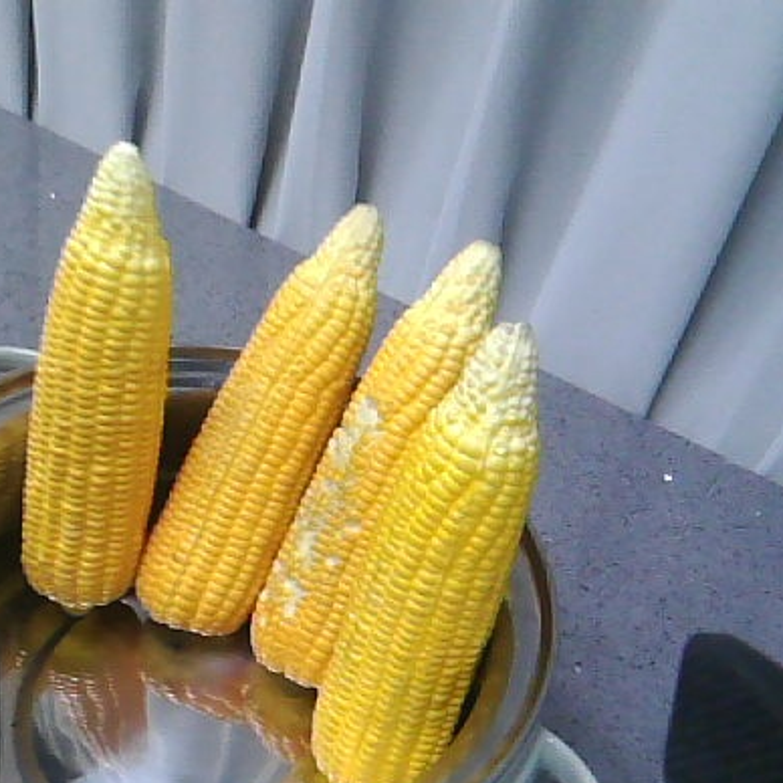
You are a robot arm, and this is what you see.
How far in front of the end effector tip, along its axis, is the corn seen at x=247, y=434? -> around 26 centimetres
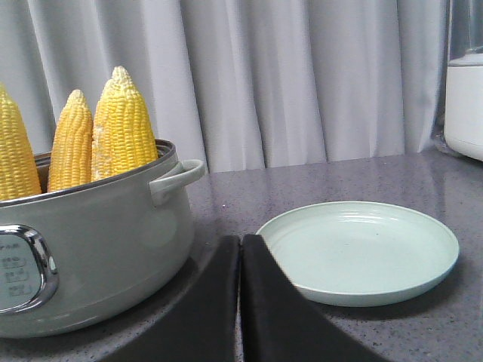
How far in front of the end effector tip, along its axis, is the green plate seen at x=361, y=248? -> around 25 centimetres
